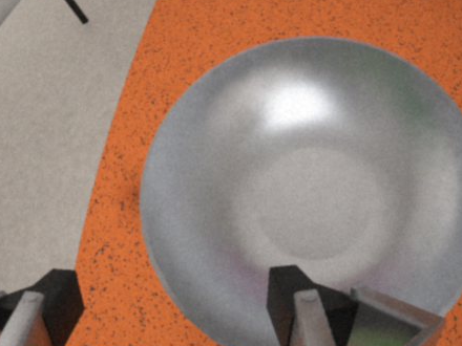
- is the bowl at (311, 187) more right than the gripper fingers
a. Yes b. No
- a.
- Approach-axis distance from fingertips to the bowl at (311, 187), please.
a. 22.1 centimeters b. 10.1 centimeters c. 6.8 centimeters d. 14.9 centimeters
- b.
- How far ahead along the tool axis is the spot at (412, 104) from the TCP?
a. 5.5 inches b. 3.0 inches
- b.
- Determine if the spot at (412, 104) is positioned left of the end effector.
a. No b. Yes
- a.
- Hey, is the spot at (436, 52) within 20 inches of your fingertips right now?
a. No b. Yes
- b.
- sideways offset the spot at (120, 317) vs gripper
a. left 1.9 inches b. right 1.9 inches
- a.
